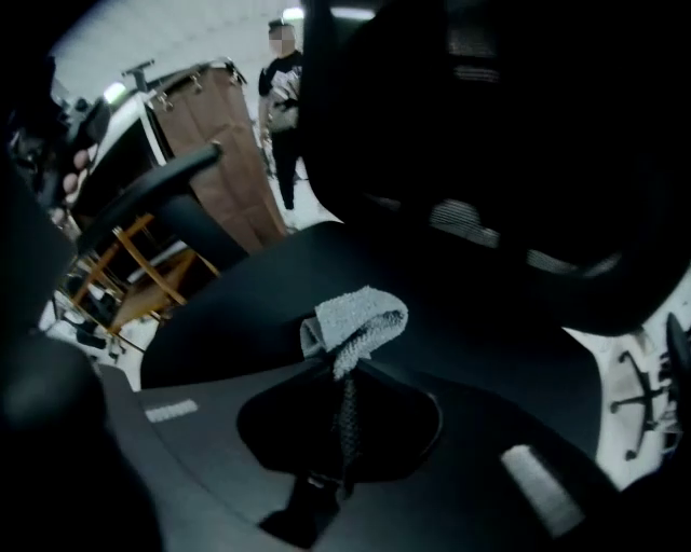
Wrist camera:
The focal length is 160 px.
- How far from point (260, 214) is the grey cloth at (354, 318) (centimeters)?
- Approx. 72.9 cm.
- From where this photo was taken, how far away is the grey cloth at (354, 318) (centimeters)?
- Approx. 10.3 cm.
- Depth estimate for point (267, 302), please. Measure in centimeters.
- Approx. 18.7 cm.
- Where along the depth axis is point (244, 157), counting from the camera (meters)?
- Approx. 0.470 m.
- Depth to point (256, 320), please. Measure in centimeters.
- Approx. 17.2 cm.
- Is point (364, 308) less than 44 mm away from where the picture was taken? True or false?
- False.
